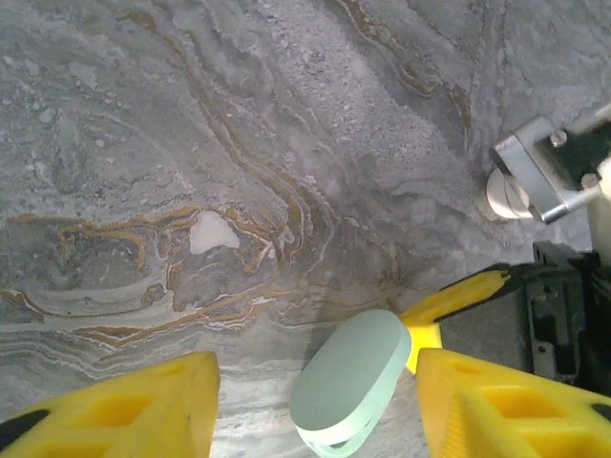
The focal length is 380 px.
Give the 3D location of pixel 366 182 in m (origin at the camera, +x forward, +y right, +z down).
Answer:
(0.208, 0.031, -0.026)

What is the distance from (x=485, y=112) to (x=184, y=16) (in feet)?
0.71

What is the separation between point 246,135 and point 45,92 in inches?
3.01

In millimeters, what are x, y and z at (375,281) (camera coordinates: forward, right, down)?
(206, 36, 28)

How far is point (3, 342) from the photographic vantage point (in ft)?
0.39

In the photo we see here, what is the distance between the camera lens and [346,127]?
20.4 cm

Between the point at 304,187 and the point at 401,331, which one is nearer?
the point at 401,331

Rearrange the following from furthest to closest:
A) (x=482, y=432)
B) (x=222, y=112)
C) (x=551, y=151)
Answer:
(x=222, y=112) → (x=551, y=151) → (x=482, y=432)

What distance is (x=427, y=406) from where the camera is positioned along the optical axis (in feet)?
0.27

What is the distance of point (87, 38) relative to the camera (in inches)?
5.48

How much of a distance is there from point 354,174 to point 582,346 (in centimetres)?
12.6

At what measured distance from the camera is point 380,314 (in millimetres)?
163

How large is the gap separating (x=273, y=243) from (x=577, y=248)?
30.8cm

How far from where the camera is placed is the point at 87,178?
0.14 metres

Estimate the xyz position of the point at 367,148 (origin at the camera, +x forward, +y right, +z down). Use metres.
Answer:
(0.210, 0.032, -0.046)

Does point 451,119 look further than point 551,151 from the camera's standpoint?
Yes

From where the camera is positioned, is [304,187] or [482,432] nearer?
[482,432]

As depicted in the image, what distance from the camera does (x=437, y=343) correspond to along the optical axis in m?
0.16

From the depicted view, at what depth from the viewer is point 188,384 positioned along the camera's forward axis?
73 millimetres

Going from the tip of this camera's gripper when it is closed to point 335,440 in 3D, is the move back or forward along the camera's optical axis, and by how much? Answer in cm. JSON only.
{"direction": "forward", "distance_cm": 3.6}

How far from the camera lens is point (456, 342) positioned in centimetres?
15.9

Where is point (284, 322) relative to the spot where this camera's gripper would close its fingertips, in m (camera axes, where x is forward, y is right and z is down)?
(0.082, -0.013, 0.008)

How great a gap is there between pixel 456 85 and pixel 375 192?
0.374 feet

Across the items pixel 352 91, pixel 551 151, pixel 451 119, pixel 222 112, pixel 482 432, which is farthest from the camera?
pixel 451 119

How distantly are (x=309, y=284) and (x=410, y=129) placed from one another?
0.12 m

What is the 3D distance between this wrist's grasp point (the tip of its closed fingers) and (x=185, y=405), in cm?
3.4

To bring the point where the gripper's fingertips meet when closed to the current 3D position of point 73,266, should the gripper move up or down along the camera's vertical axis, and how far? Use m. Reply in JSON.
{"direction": "up", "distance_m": 0.022}
